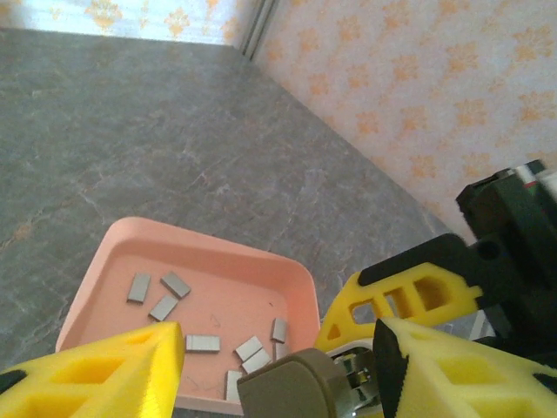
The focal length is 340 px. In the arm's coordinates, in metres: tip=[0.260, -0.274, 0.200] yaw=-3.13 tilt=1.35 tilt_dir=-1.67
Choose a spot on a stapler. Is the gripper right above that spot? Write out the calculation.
Stapler: at (287, 383)
Where the gripper would land: (238, 381)
Gap right in the image ≈ 0.010 m
Gap up in the image ≈ -0.004 m
Image right, in the arm's axes = (cos(yaw), sin(yaw)) = (cos(-3.13), sin(-3.13)) = (-1.000, -0.012)
Image up, in the arm's axes = (-sin(yaw), cos(yaw)) = (0.012, -1.000)
Move = gap right × image right + gap up × image up = 0.010 × (-1.000, -0.012) + (-0.004) × (0.012, -1.000) = (-0.010, 0.004) m
Target = tip + move = (0.260, -0.274) + (-0.010, 0.004) = (0.250, -0.270) m
Distance to move = √((-0.010)² + 0.004²) = 0.011 m
Lined up (within 0.02 m)? 0.011 < 0.02, so yes
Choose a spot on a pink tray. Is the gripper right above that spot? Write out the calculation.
Pink tray: at (218, 300)
Where the gripper would land: (238, 381)
Gap right in the image ≈ 0.025 m, ignoring height (the point only appears left of the landing spot because of the viewpoint)
Gap up in the image ≈ 0.134 m
Image right, in the arm's axes = (cos(yaw), sin(yaw)) = (cos(-3.13), sin(-3.13)) = (-1.000, -0.012)
Image up, in the arm's axes = (-sin(yaw), cos(yaw)) = (0.012, -1.000)
Move = gap right × image right + gap up × image up = 0.025 × (-1.000, -0.012) + 0.134 × (0.012, -1.000) = (-0.023, -0.134) m
Target = tip + move = (0.260, -0.274) + (-0.023, -0.134) = (0.237, -0.408) m
Distance to move = √((-0.023)² + (-0.134)²) = 0.136 m
Lined up (within 0.02 m)? 0.136 ≥ 0.02, so no
